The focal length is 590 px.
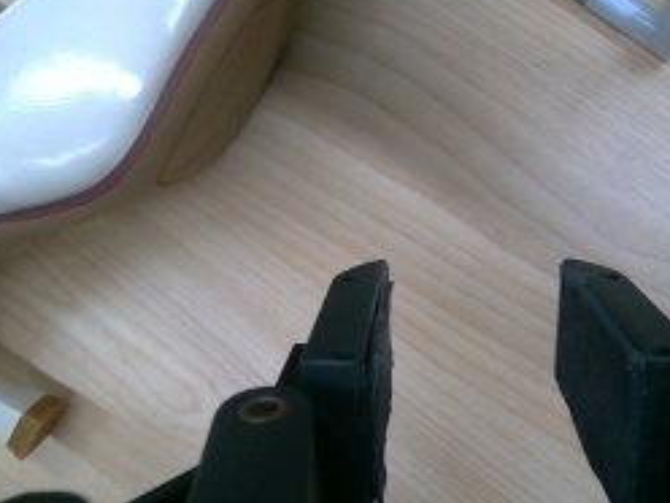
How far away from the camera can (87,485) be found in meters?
0.205

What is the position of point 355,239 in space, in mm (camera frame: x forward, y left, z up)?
(201, -8, 4)

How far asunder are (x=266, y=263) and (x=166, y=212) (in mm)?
39

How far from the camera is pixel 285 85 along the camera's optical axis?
0.210 m

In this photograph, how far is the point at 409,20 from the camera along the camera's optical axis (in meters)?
0.206

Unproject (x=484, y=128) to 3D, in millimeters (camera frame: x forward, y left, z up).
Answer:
(198, -52, 42)

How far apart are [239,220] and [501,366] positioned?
101mm

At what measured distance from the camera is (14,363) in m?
0.213

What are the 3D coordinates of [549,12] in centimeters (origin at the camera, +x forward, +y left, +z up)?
(19.9, -7.6, 8.4)

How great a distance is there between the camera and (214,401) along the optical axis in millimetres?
202

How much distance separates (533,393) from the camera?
7.33 inches

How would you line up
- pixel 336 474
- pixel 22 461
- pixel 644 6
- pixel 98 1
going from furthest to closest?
1. pixel 22 461
2. pixel 644 6
3. pixel 98 1
4. pixel 336 474

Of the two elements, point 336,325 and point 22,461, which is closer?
point 336,325

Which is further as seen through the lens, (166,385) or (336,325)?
(166,385)

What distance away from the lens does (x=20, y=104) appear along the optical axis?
146 millimetres

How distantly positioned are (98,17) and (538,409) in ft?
0.540

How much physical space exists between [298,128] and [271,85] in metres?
0.018

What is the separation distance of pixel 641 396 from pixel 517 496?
13.5 centimetres

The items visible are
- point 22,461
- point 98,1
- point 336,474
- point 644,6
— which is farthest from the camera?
point 22,461

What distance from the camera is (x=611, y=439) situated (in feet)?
0.244

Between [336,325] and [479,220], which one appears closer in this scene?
[336,325]

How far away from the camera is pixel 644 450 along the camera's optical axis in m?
0.068

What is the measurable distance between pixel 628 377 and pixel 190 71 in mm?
116
